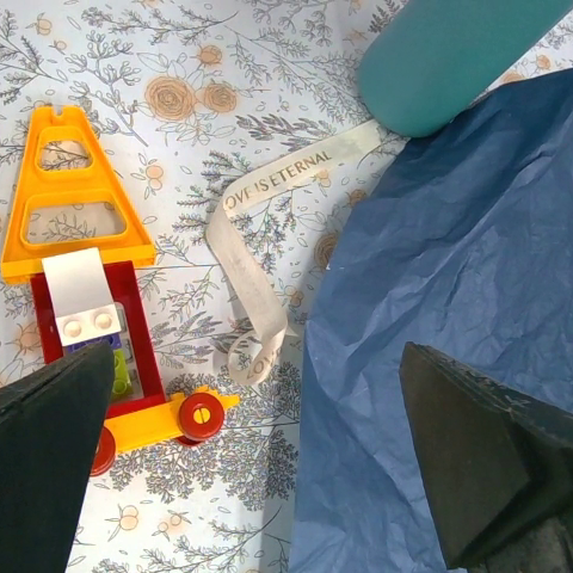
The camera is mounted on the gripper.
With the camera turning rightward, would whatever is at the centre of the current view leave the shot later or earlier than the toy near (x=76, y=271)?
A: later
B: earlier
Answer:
A
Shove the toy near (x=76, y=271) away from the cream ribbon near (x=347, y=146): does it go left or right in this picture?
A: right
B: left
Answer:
B
